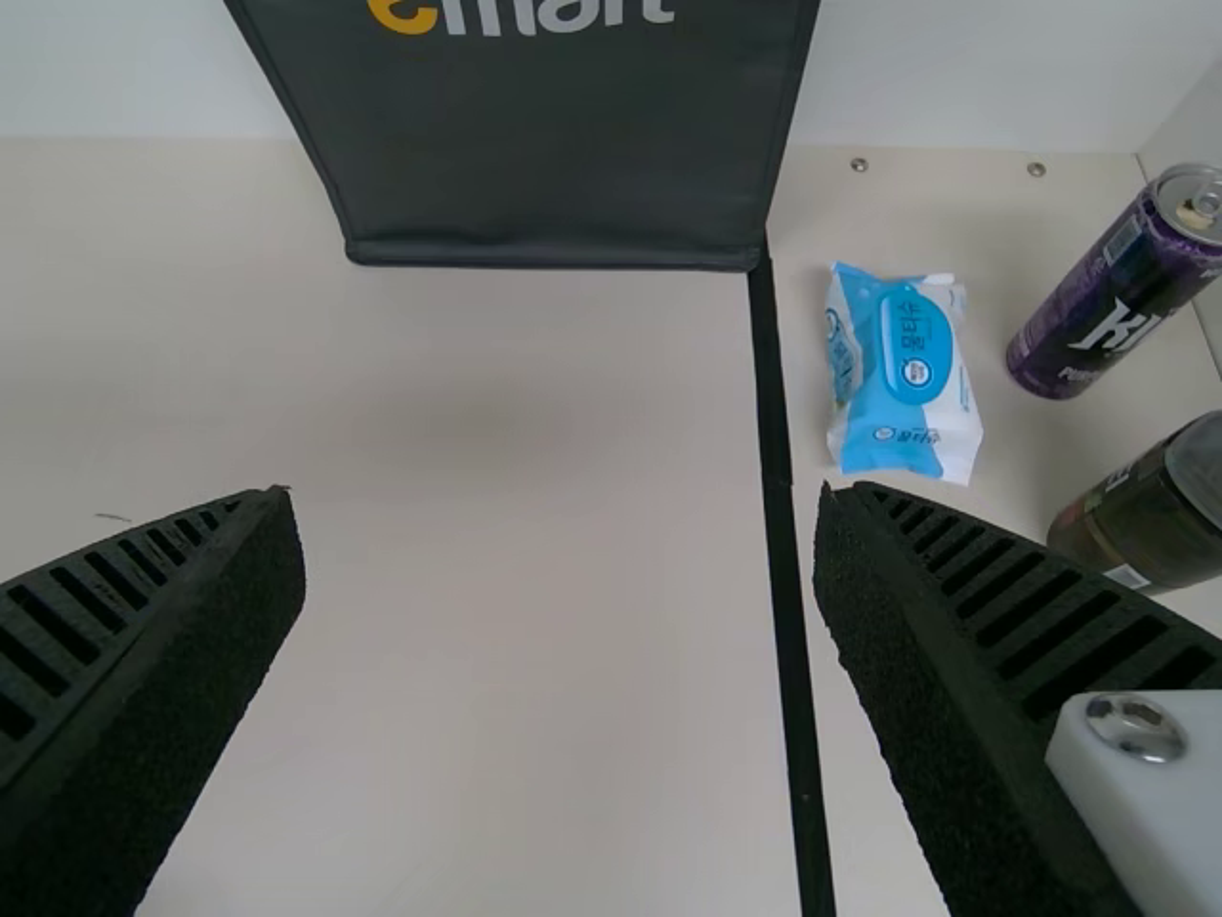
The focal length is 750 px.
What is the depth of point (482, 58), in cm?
39.6
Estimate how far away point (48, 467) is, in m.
0.47
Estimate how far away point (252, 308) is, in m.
0.52
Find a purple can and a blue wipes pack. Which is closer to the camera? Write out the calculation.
Purple can: at (1156, 256), depth ≈ 38.4 cm
Blue wipes pack: at (905, 415), depth ≈ 43.9 cm
Comparison: 38.4 < 43.9
Closer: purple can
